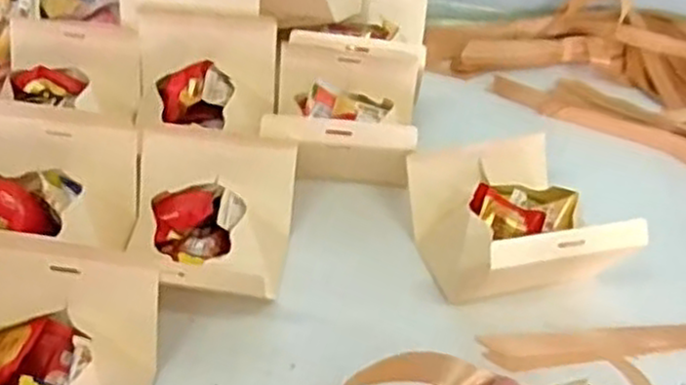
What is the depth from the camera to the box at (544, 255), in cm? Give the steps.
Opposite edges: (425, 264), (646, 220)
Actual size across the line of sight: about 17.7 cm
Size in pixels = sqrt((646 - 425)^2 + (264 - 220)^2) = 225 px
Focal length: about 740 px
Depth = focal length * actual size / size in pixels = 740 * 17.7 / 225 = 58.2 cm
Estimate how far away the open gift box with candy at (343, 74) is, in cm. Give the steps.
Opposite edges: (260, 121), (417, 138)
Actual size across the line of sight: about 14.0 cm
Size in pixels = sqrt((417 - 260)^2 + (138 - 121)^2) = 158 px
Depth = focal length * actual size / size in pixels = 740 * 14.0 / 158 = 65.6 cm
